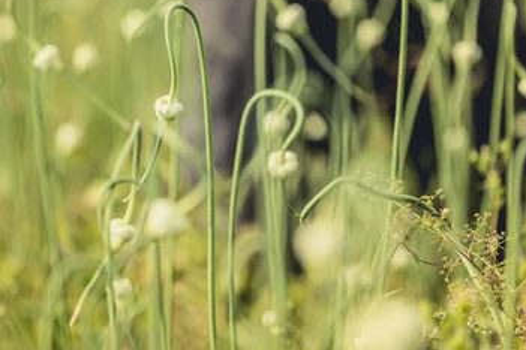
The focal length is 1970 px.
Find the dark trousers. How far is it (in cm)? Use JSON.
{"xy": [239, 41], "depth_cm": 251.1}
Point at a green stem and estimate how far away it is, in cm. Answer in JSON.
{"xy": [231, 244], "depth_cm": 166.2}
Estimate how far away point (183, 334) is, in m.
2.241
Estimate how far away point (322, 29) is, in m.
2.540
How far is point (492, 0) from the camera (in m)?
2.596
